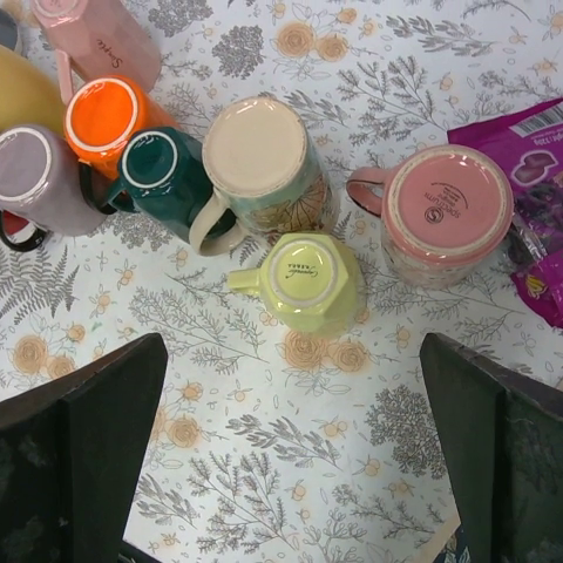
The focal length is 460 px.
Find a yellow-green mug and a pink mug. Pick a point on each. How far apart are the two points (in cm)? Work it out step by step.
Yellow-green mug: at (307, 282), depth ~ 32.1 cm
Pink mug: at (443, 205), depth ~ 30.9 cm
Gap across the image ~ 10.5 cm
Depth gap = 32.1 - 30.9 = 1.2 cm
Distance = sqrt(gap across the image**2 + depth gap**2) = sqrt(10.5**2 + 1.2**2) = 10.6 cm
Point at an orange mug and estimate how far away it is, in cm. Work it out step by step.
Pixel: (109, 108)
Edge pixels: (75, 152), (146, 94)
Size in the image = sqrt((146 - 75)**2 + (152 - 94)**2) = 92 px
True size ~ 8.0 cm
Depth = focal length * true size / size in the image = 460 * 8.0 / 92 = 40.0 cm
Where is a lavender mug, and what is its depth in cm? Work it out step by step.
Pixel: (36, 181)
Edge pixels: (16, 214), (74, 154)
Size in the image = sqrt((74 - 16)**2 + (214 - 154)**2) = 83 px
True size ~ 7.5 cm
Depth = focal length * true size / size in the image = 460 * 7.5 / 83 = 41.6 cm
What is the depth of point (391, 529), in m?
0.39
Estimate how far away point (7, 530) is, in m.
0.07
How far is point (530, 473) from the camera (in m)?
0.08
